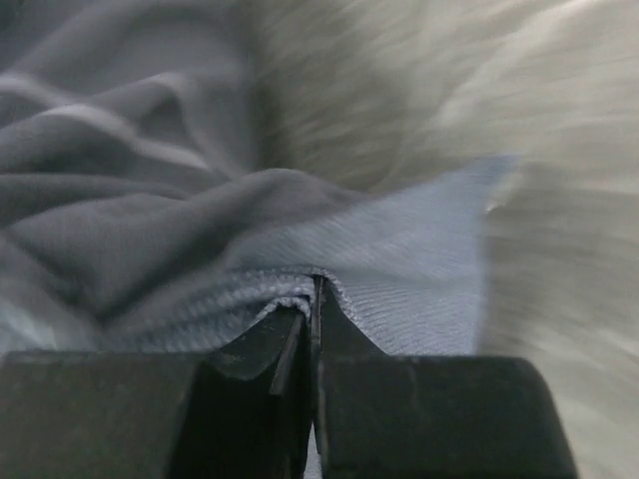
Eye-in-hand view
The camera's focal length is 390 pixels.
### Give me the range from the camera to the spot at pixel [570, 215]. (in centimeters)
Somewhere near 21.8cm.

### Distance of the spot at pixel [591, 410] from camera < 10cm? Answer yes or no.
No.

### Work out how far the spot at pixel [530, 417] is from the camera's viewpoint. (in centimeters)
Roughly 3.0cm from the viewpoint.

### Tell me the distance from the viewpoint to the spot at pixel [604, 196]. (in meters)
0.208m.

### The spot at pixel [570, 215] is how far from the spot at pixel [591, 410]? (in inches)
~4.2in

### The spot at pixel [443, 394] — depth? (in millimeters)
Roughly 32mm from the viewpoint.

